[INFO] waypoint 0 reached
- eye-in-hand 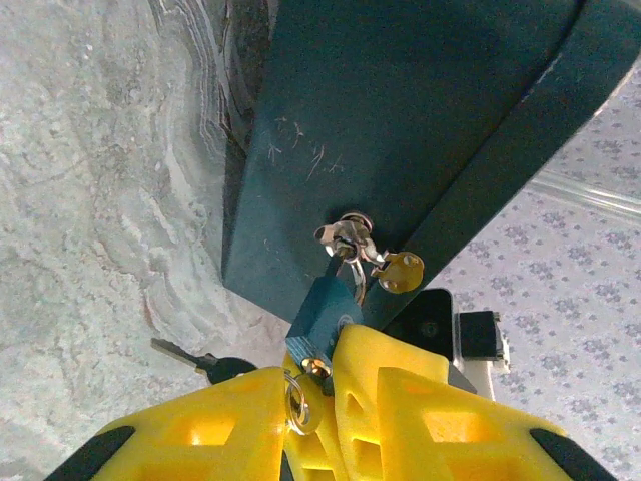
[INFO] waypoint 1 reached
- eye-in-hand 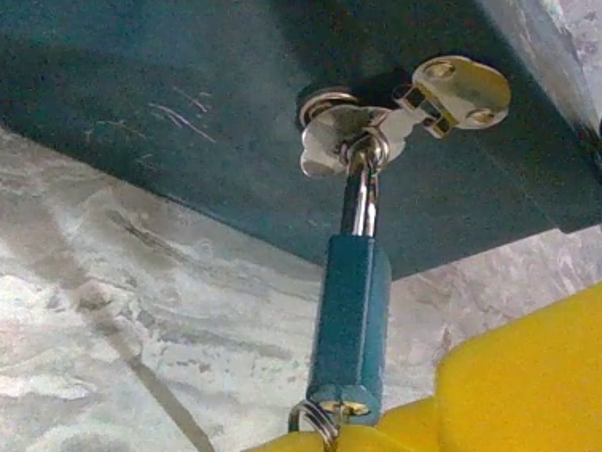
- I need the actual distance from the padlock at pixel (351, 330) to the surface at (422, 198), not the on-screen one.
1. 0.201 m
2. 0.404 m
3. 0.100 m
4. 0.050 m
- 4.
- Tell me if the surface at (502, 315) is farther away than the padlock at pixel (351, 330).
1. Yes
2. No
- 1.
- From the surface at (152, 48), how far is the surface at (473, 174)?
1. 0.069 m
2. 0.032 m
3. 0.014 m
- 1.
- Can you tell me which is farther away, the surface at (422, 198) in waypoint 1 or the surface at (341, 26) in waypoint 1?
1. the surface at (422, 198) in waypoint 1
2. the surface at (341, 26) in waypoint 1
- 1.
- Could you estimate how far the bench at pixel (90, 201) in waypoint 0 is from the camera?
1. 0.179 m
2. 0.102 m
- 2.
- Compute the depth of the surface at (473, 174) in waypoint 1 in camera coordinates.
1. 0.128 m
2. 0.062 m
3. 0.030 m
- 1.
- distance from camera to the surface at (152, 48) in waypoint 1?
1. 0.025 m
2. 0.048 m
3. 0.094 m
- 3.
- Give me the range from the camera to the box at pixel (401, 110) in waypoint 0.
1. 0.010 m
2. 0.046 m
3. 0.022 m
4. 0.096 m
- 4.
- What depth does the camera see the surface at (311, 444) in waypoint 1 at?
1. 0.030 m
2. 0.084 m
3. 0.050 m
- 2.
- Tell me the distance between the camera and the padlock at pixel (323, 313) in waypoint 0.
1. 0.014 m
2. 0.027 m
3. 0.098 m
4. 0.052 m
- 3.
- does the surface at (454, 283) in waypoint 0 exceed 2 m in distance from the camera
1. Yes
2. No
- 2.
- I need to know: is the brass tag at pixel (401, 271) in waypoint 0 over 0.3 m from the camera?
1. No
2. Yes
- 1.
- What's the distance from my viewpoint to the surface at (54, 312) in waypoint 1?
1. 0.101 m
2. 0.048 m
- 1.
